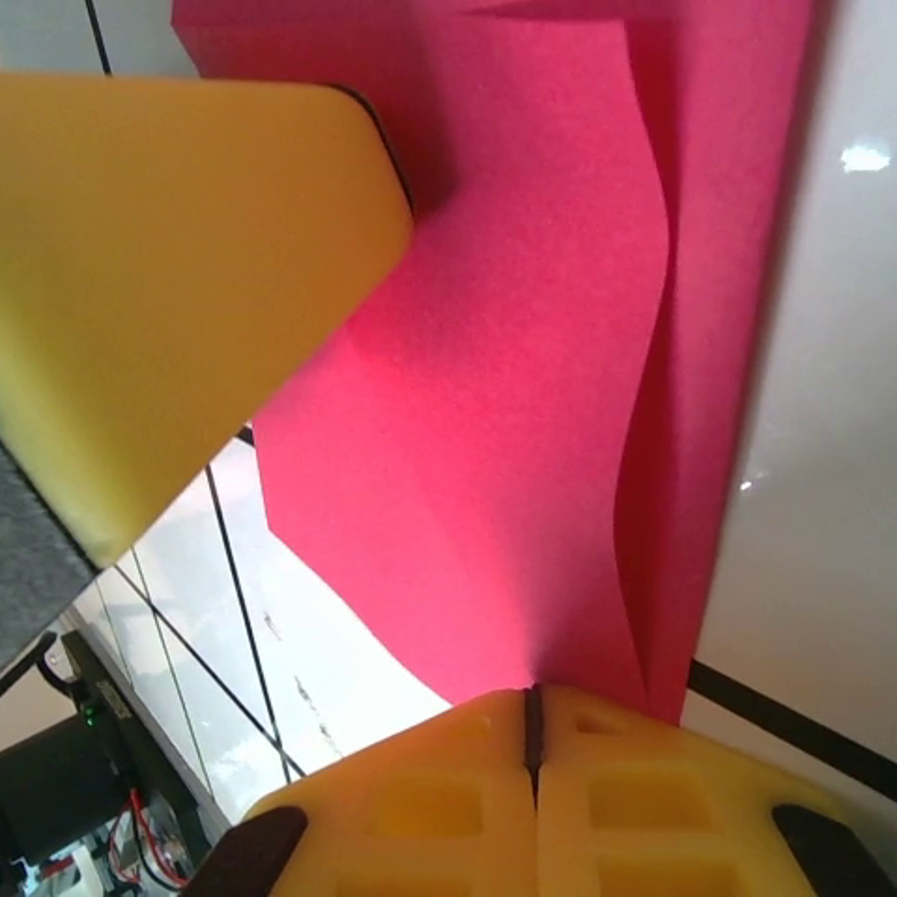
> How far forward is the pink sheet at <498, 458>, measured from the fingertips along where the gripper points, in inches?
Around 0.3 inches forward.
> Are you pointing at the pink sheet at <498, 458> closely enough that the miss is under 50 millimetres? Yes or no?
yes
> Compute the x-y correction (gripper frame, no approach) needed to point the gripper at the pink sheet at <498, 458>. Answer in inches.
Go 0.2 inches left and 1.4 inches up.
